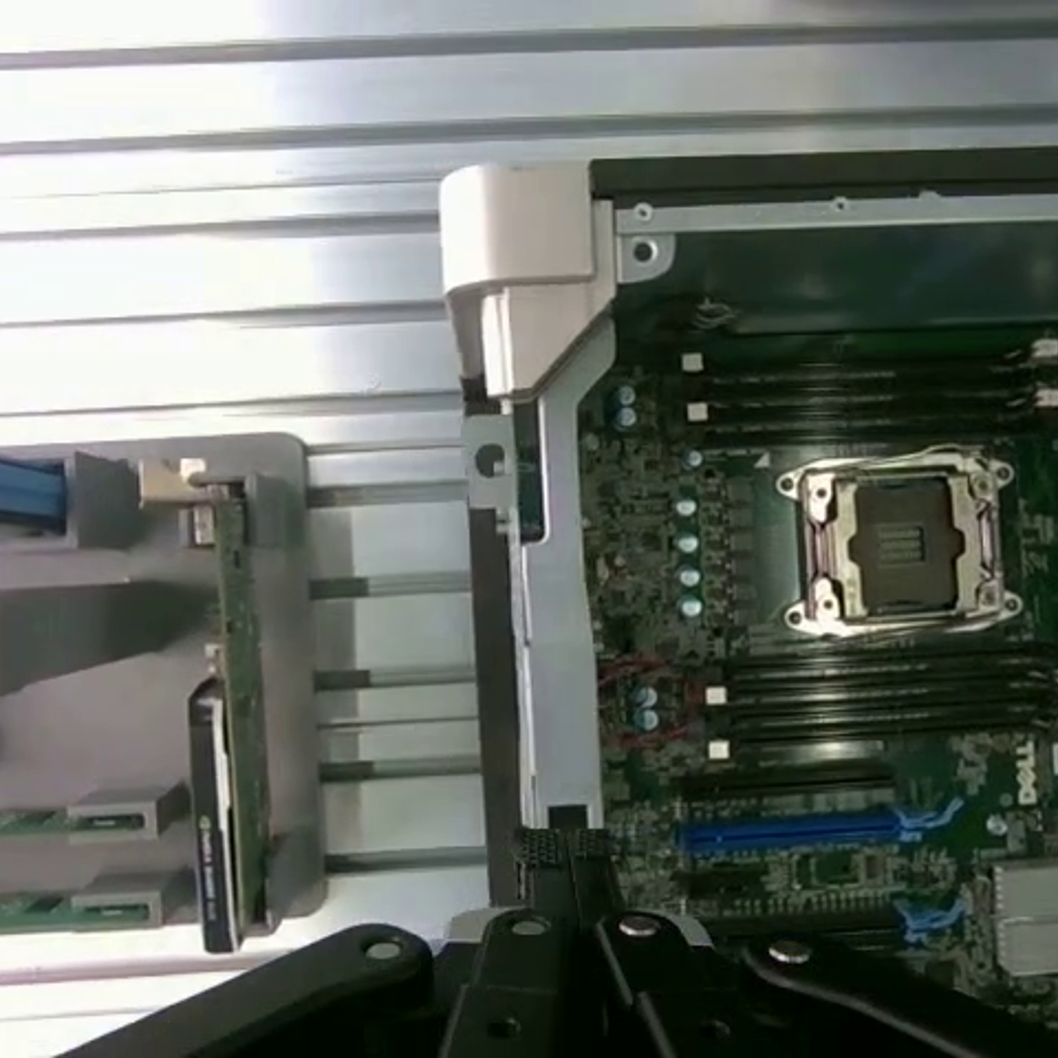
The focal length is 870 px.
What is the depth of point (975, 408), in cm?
36.4
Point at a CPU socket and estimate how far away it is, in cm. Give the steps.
Pixel: (902, 527)
Opposite edges: (806, 547), (997, 537)
Size in pixels = sqrt((997 - 806)^2 + (547 - 537)^2) = 191 px
Physical size ≈ 8.2 cm
Depth = focal length * physical size / size in pixels = 870 * 8.2 / 191 = 37.4 cm
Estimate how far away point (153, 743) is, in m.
0.366
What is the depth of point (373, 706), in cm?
37.7
